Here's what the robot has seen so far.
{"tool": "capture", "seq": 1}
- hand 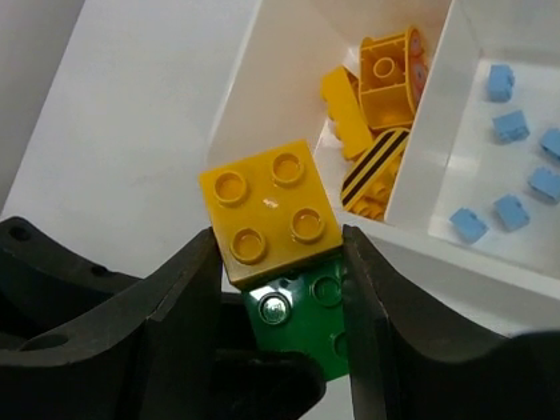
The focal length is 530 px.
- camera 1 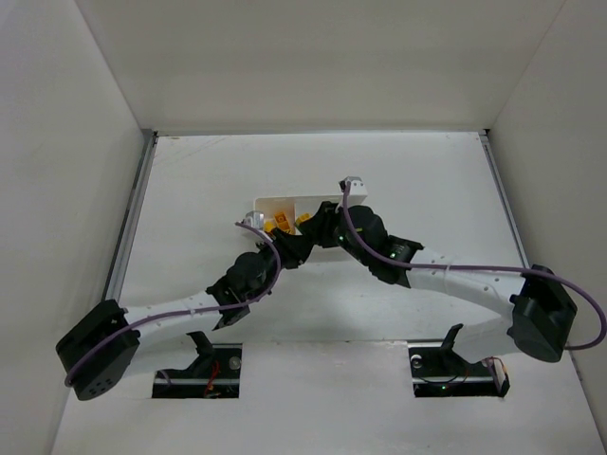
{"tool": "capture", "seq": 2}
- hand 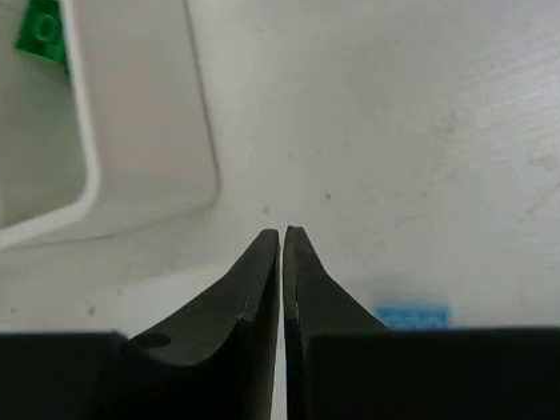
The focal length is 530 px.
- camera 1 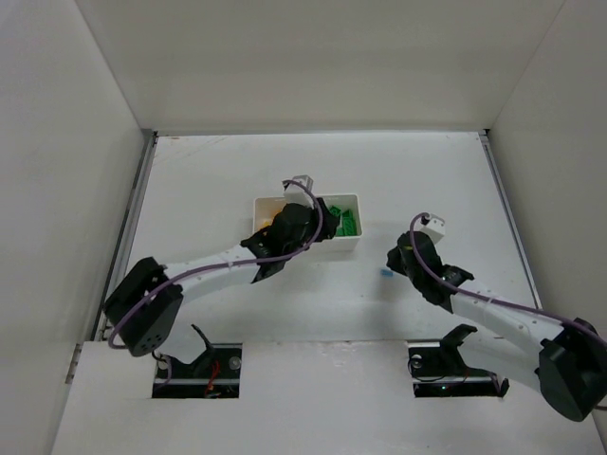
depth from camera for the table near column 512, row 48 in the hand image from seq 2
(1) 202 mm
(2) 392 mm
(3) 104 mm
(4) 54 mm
1
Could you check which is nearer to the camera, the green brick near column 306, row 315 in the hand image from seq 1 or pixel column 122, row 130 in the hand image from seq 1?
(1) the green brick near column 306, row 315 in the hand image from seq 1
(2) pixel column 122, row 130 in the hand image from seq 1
1
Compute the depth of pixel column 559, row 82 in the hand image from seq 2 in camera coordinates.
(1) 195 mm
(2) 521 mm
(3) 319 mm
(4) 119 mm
1
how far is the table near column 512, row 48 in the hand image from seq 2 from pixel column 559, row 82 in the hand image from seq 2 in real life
22 mm.
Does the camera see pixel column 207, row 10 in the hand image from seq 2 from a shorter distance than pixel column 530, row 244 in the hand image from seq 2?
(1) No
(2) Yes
1
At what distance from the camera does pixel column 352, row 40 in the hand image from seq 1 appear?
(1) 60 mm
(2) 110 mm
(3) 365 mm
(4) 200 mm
3
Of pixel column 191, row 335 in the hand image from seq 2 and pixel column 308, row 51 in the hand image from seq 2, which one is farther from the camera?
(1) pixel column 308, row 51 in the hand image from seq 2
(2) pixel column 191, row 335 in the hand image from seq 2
1
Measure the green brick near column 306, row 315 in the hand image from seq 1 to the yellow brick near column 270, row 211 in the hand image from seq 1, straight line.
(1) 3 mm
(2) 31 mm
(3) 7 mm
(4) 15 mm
2
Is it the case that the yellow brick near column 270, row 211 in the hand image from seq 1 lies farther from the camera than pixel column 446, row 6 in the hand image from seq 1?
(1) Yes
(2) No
2
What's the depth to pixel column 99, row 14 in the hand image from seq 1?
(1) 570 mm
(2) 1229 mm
1
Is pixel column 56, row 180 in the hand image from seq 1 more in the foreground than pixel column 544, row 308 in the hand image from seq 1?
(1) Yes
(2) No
2
